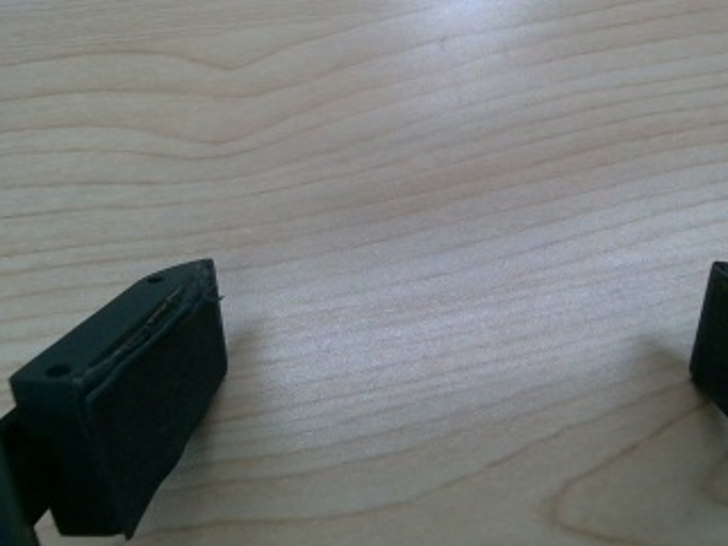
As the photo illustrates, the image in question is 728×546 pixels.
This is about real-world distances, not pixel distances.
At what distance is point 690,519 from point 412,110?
102 mm

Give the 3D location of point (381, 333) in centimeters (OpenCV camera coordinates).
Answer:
(0.4, 1.2, 9.8)

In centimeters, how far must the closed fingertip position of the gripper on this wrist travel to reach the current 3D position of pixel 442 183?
2.7

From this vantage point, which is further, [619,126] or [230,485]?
[619,126]

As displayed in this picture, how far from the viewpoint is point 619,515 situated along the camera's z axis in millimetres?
80

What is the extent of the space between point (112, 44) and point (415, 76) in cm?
8.3

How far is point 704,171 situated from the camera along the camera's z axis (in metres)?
0.107

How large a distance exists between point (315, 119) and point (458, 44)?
0.045 meters

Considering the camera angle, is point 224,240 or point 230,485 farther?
point 224,240

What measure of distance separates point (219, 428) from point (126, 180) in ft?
0.207

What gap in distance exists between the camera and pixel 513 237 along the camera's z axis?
104 millimetres

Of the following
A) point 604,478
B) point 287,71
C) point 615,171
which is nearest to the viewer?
point 604,478

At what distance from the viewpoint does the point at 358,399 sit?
93mm

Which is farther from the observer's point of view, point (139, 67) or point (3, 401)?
point (139, 67)

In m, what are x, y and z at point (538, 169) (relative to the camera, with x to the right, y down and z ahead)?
(0.040, -0.024, 0.111)

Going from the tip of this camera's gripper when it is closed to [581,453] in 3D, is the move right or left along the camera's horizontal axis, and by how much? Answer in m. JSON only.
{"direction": "right", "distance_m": 0.019}

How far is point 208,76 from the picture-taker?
0.430 feet

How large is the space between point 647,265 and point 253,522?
0.091m

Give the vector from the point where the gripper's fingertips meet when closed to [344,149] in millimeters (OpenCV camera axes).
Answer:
(-24, -36, 6)

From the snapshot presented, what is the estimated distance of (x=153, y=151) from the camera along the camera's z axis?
0.122m

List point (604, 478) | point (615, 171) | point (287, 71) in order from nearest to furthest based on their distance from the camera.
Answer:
point (604, 478) → point (615, 171) → point (287, 71)

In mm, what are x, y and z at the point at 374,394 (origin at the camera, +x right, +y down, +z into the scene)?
(2, 23, 93)

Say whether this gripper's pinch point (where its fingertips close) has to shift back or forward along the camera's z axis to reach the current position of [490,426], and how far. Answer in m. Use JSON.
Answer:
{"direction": "back", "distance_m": 0.023}

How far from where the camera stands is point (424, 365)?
9.4 cm

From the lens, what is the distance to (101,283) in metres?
0.108

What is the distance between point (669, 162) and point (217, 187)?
105 millimetres

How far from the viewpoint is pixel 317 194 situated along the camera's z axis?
113 mm
